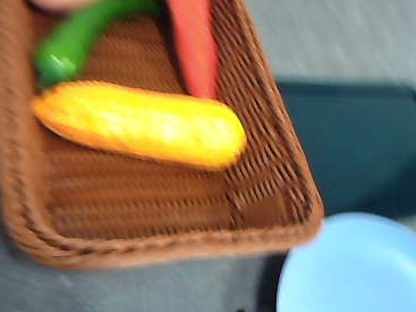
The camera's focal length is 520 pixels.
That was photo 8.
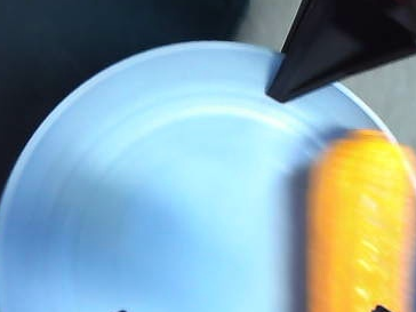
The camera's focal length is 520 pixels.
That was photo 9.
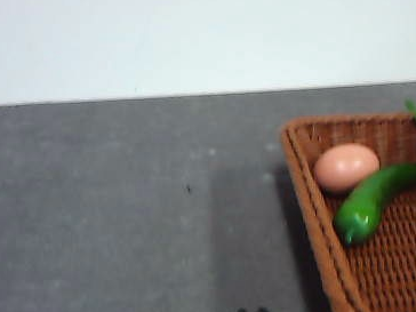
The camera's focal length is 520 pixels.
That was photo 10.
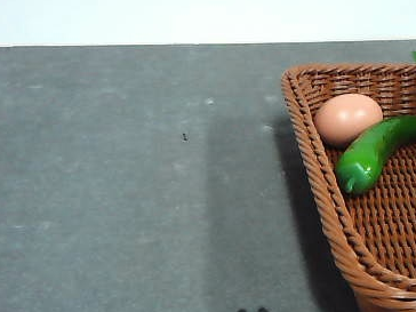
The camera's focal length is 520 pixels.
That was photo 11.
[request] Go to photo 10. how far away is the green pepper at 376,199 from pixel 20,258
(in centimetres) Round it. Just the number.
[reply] 27
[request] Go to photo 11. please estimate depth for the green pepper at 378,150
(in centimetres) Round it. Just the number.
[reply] 37
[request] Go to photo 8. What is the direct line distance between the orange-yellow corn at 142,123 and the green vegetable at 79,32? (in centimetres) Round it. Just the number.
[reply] 9
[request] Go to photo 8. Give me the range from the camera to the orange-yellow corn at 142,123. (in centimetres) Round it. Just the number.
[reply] 34
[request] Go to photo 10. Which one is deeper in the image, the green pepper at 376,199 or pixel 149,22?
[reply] pixel 149,22
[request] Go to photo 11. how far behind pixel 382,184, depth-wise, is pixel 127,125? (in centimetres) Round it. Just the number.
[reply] 13
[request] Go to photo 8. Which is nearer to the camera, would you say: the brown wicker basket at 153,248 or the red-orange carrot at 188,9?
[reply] brown wicker basket
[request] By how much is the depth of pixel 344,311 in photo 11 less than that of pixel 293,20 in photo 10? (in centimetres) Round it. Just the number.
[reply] 43
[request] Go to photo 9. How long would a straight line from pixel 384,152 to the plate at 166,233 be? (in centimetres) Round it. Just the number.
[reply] 10
